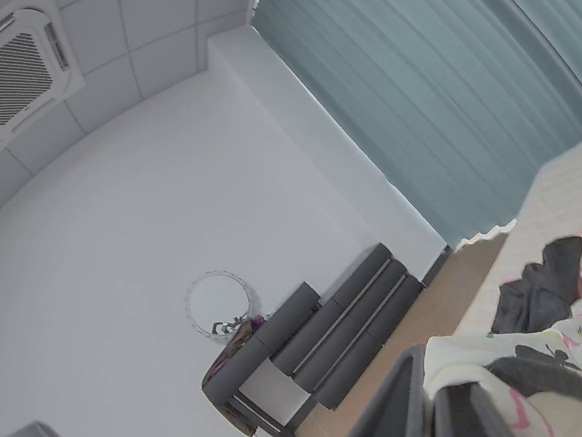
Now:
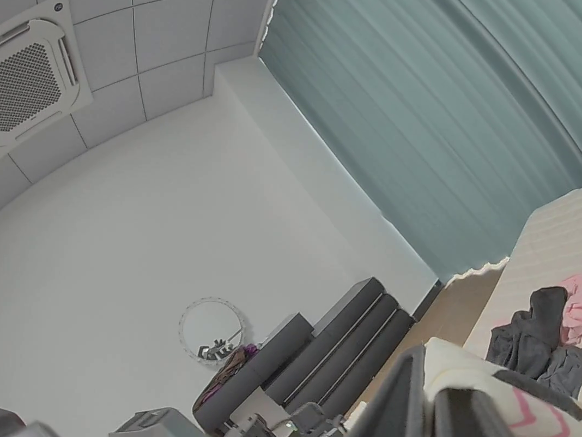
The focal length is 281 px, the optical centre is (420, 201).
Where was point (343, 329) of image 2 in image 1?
[351, 296]
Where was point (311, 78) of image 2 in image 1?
[306, 42]
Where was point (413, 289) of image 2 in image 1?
[422, 255]
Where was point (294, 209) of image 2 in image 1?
[296, 178]
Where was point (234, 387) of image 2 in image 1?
[242, 360]
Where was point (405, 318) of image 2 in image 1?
[414, 284]
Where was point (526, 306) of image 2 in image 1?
[538, 259]
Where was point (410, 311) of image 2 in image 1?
[419, 277]
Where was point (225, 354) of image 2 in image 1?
[234, 328]
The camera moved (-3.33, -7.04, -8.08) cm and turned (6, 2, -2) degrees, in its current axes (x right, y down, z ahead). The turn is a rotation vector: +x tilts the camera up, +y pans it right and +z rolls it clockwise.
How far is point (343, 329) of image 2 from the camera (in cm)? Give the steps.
Match in image 1: (351, 296)
Lens distortion: too large to triangulate
Estimated depth ~ 195.0 cm
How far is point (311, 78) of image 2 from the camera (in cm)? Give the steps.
Match in image 1: (306, 42)
Lens distortion: too large to triangulate
Estimated depth ~ 215.7 cm
